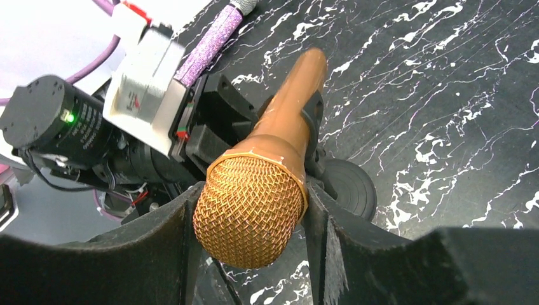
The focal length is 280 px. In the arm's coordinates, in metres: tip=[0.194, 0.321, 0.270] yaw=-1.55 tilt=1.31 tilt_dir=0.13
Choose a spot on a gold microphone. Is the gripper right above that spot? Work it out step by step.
Gold microphone: at (252, 206)
Where the gripper would land: (255, 187)
Error right in the image: about 0.015 m
Error up in the image: about -0.019 m
Image right, in the arm's axes = (cos(yaw), sin(yaw)) = (cos(-1.55), sin(-1.55)) = (0.021, -1.000)
Image up, in the arm's axes = (-sin(yaw), cos(yaw)) = (1.000, 0.021)
Move = error right * image right + error up * image up = 0.015 * (0.021, -1.000) + (-0.019) * (1.000, 0.021) = (-0.019, -0.015) m
New position = tip + move = (0.194, 0.321) + (-0.019, -0.015) = (0.175, 0.306) m
Distance to move = sqrt((-0.019)^2 + (-0.015)^2) = 0.024 m
Lined up (within 0.02 m)? 0.024 >= 0.02, so no
